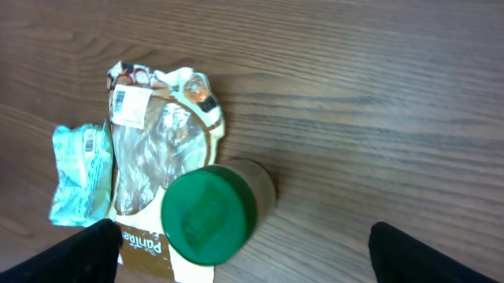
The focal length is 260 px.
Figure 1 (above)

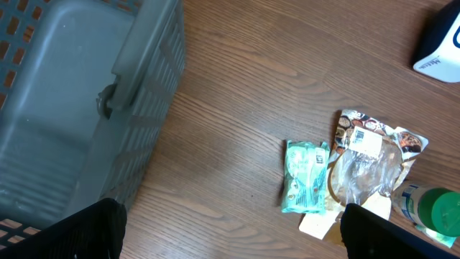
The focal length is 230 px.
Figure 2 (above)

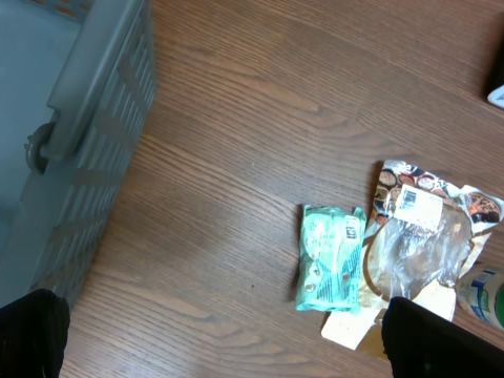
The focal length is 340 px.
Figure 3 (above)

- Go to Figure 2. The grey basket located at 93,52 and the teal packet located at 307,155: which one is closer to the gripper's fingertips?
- the teal packet
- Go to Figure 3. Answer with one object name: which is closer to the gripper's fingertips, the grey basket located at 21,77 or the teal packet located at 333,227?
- the teal packet
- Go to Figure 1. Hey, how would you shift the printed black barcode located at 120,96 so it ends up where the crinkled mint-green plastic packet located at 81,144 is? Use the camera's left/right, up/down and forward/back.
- left 2.4 inches, then down 1.9 inches, then forward 1.3 inches
